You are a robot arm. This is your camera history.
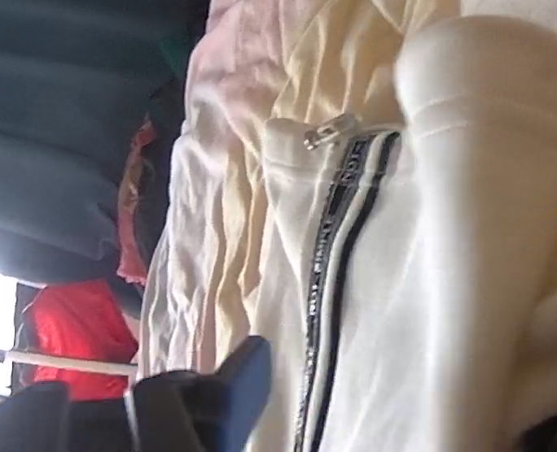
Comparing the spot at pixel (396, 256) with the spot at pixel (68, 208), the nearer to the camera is the spot at pixel (396, 256).
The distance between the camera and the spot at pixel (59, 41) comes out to 157.6 centimetres.
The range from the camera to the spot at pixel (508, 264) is 9.3 centimetres.
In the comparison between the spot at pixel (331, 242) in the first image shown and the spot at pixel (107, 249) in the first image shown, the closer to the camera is the spot at pixel (331, 242) in the first image shown.
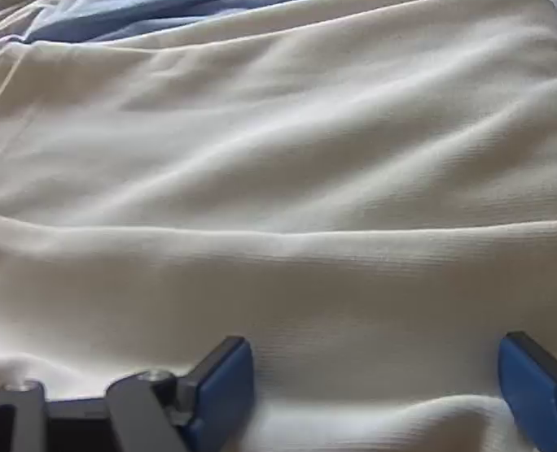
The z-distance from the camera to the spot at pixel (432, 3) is 24.6 centimetres.
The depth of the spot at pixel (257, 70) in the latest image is 22.6 centimetres.
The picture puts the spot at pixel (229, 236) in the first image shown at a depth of 48.8 centimetres.
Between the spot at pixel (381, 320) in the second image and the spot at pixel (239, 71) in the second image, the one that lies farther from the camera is the spot at pixel (239, 71) in the second image.
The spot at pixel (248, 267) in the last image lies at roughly 15.5 centimetres from the camera.
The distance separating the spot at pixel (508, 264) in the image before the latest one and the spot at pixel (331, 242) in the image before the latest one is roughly 18.0 centimetres.
